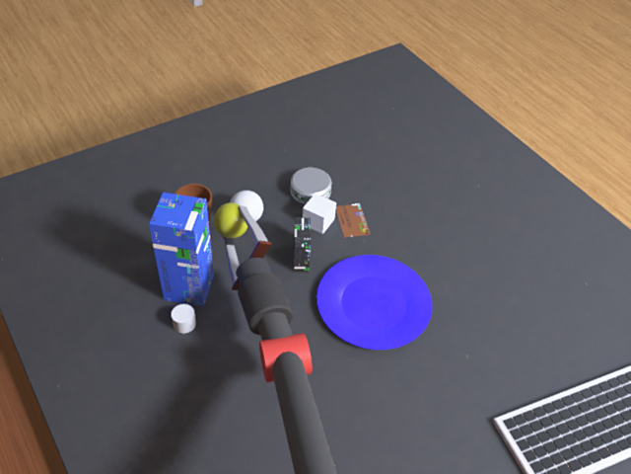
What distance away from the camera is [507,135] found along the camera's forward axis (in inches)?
61.24

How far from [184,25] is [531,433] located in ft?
8.249

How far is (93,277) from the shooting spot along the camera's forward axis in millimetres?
1220

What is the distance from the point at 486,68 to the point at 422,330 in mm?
2043

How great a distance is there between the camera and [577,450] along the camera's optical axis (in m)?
1.032

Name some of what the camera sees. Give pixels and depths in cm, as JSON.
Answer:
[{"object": "can", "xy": [310, 185], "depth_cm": 136.1}, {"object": "cube", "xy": [319, 212], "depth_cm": 129.4}]

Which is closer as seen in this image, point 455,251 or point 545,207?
point 455,251

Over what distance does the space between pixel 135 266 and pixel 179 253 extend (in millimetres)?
198

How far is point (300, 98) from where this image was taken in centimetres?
160.6

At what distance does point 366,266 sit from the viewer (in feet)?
4.133

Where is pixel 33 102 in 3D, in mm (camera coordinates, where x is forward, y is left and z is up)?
(2588, 1106, 527)

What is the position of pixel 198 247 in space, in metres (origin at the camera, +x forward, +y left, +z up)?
(1.083, 0.191, -0.017)

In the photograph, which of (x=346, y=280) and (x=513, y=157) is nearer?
(x=346, y=280)

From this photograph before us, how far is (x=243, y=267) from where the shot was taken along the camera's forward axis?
109.9 cm

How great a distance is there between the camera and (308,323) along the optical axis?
1180 millimetres

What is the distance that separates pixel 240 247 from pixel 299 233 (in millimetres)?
138

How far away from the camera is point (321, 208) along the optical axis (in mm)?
1301

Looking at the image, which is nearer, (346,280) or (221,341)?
(221,341)
